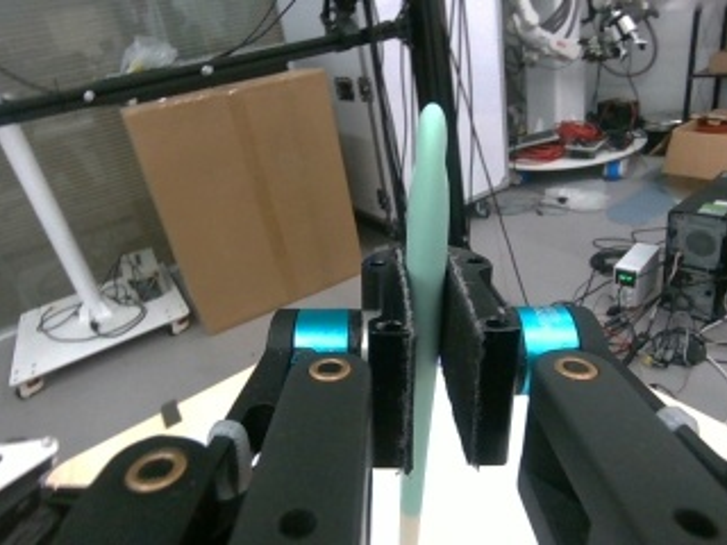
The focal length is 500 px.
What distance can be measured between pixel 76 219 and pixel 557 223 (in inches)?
87.37

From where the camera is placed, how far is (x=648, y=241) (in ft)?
6.79

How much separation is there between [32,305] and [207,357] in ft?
3.33

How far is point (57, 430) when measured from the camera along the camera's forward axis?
1.62 m

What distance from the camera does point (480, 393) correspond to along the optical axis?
80mm

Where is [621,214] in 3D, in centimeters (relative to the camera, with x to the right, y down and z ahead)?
(123.7, -27.8, 234.2)

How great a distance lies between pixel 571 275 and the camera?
1954 millimetres

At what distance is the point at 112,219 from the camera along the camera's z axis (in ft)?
7.46

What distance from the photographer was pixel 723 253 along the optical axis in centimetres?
143.9

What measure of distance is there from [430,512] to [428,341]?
393 millimetres

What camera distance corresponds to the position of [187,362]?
1840 millimetres

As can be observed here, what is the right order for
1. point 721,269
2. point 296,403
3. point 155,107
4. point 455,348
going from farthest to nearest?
point 155,107 > point 721,269 > point 455,348 > point 296,403

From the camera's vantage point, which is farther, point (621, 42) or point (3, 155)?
point (621, 42)

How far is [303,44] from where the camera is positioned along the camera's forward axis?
1190mm

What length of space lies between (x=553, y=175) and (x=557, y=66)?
1.995 feet

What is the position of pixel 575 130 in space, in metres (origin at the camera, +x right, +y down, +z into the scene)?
(1.195, -0.800, 2.751)

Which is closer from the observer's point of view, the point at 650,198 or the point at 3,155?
the point at 3,155

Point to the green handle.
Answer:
[430,180]
